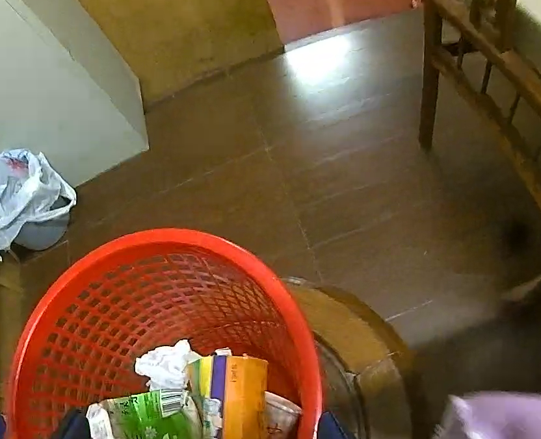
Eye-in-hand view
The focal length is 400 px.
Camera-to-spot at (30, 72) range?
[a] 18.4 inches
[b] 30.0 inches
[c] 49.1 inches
b
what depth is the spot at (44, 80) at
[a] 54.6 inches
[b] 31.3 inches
b
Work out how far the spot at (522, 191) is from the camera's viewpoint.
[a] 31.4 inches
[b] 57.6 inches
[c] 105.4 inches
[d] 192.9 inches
a
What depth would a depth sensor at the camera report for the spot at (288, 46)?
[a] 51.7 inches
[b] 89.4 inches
a
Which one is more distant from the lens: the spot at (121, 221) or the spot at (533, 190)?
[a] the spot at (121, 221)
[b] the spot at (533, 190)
a
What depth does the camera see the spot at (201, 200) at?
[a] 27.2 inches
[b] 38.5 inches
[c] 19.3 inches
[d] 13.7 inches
b
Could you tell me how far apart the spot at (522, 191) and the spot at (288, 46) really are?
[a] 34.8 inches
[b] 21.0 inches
a
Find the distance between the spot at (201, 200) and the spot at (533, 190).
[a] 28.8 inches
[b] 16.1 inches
a
